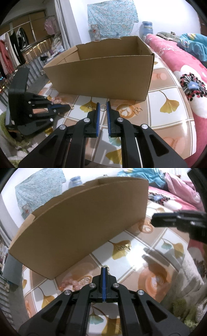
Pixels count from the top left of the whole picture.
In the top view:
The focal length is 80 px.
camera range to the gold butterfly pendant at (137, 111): 0.16 m.
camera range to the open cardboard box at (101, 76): 0.15 m.
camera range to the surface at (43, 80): 1.58 m.
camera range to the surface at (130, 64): 0.12 m.
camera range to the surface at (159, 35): 0.54 m.
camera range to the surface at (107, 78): 0.15 m.
